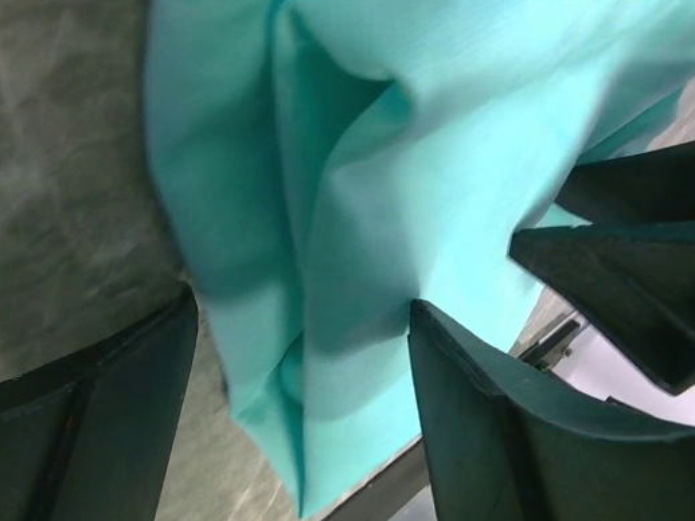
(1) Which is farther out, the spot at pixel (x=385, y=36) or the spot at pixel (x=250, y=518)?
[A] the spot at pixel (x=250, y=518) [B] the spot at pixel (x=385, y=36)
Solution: A
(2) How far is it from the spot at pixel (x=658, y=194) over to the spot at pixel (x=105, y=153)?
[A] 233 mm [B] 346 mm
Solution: A
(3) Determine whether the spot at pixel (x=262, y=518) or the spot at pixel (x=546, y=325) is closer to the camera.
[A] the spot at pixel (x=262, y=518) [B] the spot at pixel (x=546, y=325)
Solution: A
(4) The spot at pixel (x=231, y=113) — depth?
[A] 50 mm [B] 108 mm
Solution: B
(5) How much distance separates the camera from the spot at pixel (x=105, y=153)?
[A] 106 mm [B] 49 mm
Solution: A
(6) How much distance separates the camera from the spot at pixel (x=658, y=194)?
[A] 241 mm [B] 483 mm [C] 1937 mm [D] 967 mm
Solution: A
